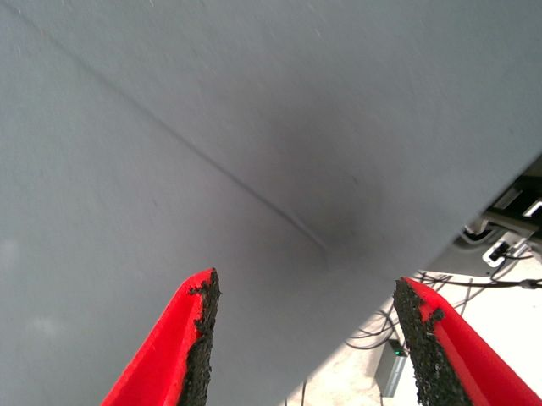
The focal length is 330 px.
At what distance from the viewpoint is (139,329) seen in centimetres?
23.3

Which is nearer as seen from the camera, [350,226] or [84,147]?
[84,147]

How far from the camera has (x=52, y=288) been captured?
0.22 metres

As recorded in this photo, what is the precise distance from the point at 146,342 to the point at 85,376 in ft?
0.75

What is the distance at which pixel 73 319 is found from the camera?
0.23 m

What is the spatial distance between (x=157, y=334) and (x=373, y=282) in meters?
0.20

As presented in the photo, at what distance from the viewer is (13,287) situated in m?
0.22

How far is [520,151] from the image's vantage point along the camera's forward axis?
21.6cm

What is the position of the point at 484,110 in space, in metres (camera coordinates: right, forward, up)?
(0.132, 0.207, 0.061)

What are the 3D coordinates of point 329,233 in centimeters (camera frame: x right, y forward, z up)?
(3.6, 22.4, -1.8)

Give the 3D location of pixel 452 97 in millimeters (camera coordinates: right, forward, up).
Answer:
(109, 203, 68)

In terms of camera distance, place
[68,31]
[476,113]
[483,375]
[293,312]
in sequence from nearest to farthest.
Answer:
[483,375], [68,31], [476,113], [293,312]

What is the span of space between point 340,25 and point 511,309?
53.85 inches

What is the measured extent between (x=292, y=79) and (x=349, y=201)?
0.280 feet

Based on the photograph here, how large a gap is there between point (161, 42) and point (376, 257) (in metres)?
0.19

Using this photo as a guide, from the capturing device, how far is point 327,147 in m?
0.21

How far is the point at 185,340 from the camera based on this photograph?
7.0cm

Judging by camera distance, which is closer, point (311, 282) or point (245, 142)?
point (245, 142)

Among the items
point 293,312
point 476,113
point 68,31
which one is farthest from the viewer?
point 293,312

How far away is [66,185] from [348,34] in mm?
191

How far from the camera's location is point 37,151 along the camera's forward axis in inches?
7.61

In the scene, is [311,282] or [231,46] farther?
[311,282]

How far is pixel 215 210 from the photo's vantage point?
0.21 meters
